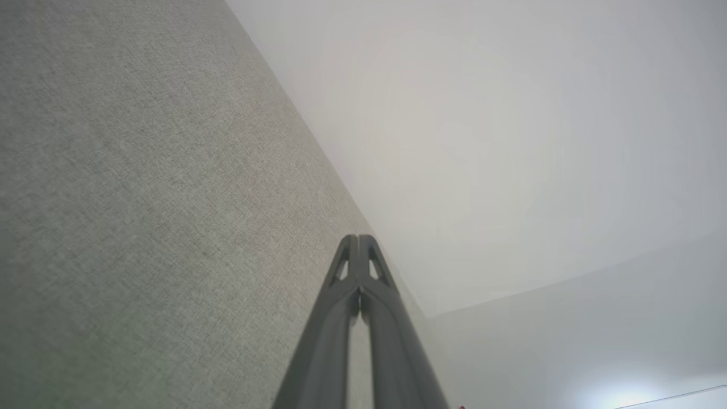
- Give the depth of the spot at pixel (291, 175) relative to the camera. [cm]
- It's roughly 31.5 cm from the lens.
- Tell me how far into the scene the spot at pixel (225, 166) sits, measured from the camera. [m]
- Roughly 0.231 m.
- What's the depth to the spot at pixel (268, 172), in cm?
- The spot at pixel (268, 172) sits about 27.9 cm away.
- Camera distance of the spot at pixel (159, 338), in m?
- I'd say 0.142 m.
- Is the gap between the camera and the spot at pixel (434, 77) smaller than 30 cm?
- No
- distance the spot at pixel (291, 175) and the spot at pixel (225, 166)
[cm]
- I'd say 9.1 cm.
